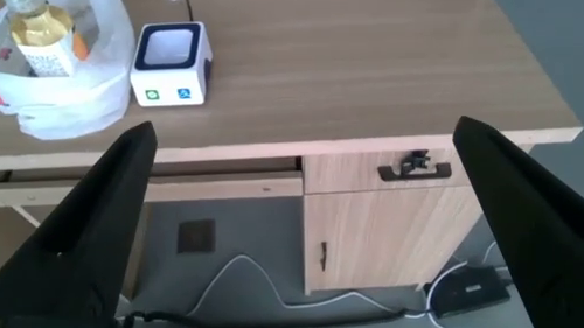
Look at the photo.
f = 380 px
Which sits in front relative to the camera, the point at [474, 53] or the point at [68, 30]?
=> point at [68, 30]
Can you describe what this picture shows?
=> A gripper's two black fingers point toward a wooden desk with a drawer and cupboard beneath it, a white plastic bag and a small white box-shaped device on top, and cables on the grey floor.
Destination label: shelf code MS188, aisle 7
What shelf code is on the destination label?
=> The shelf code is MS188.
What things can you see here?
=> A wooden desk, a drawer, a cupboard door, dark handles, a white plastic bag, a white box-shaped device, cables and two black gripper fingers.
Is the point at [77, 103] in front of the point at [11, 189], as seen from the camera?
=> Yes
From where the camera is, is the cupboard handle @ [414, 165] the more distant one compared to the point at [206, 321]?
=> No
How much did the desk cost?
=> Can't tell from the photo.
